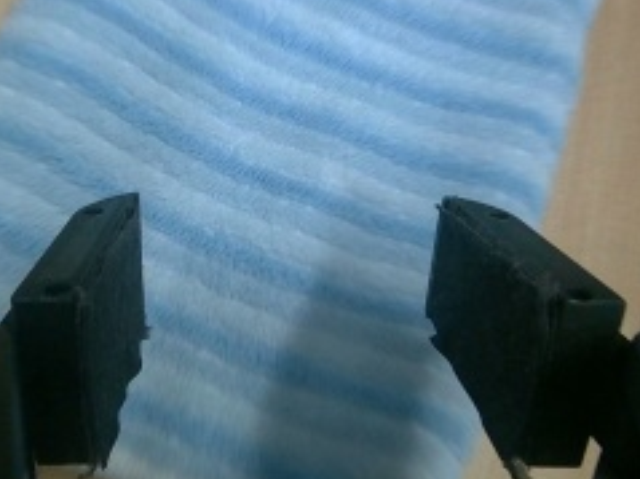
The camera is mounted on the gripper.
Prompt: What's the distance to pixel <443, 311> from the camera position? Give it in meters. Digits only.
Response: 0.107

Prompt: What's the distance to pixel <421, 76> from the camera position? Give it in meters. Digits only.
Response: 0.170

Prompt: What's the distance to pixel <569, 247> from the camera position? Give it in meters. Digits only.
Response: 0.169

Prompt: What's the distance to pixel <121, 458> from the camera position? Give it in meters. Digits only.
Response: 0.126

